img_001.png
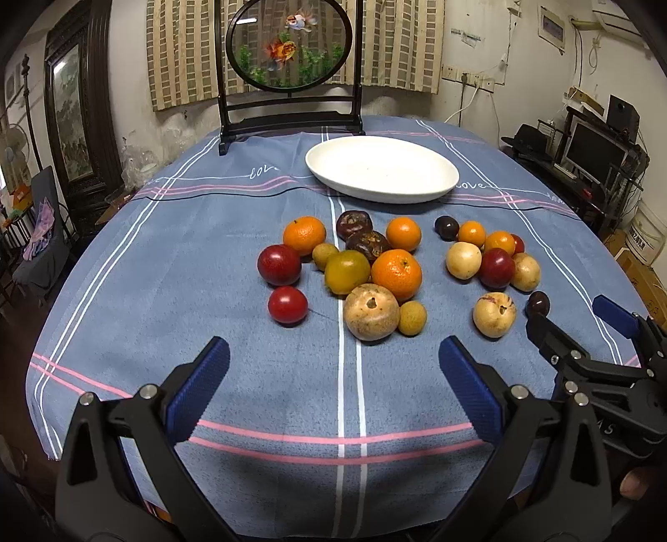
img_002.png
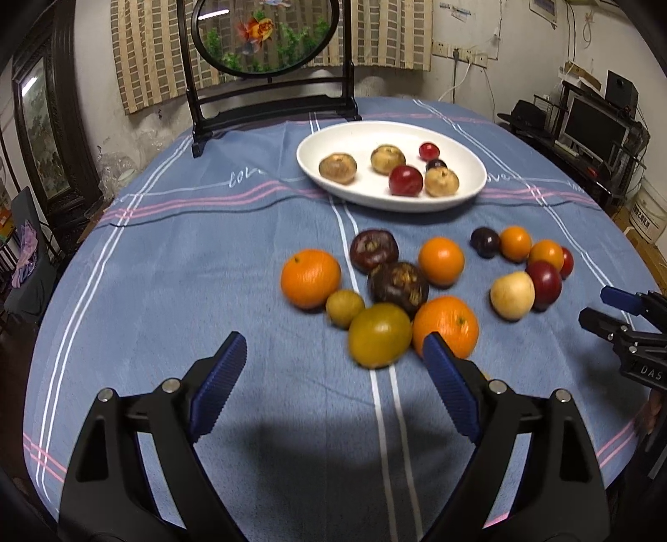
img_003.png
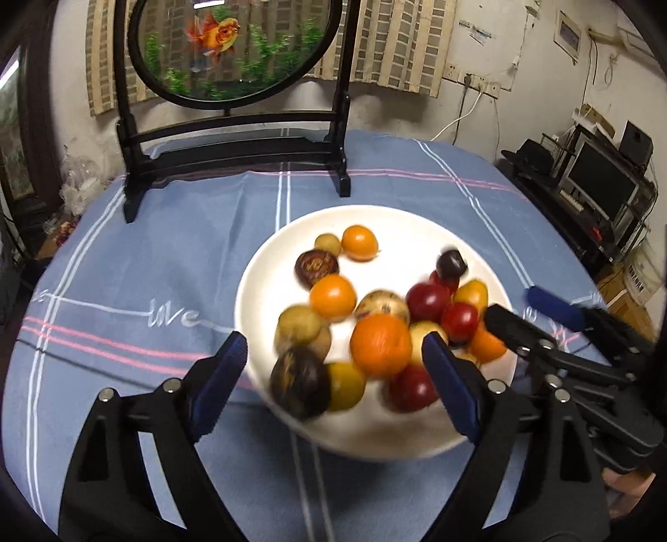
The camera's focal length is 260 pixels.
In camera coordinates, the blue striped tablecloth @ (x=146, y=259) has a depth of 24 centimeters.
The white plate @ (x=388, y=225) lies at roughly 29 centimeters from the camera.
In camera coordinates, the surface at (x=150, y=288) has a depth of 22 centimeters.
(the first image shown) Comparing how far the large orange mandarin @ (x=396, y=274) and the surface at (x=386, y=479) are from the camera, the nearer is the surface at (x=386, y=479).
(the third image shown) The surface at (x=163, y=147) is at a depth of 43 centimeters.
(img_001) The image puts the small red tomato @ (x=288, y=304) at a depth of 20 centimeters.
